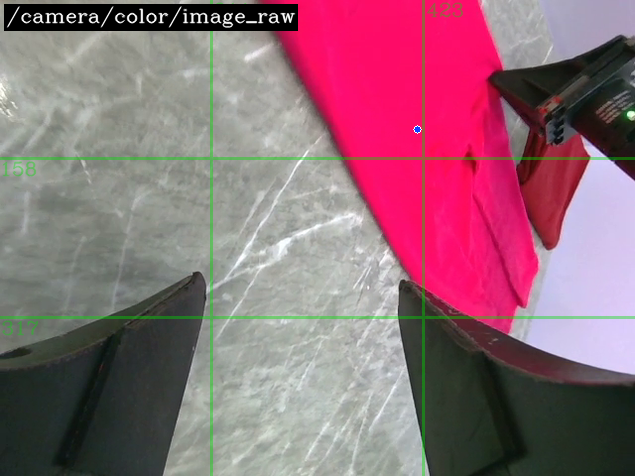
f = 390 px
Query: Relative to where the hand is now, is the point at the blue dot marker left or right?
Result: right
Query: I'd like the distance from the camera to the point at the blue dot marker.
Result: 0.371 metres
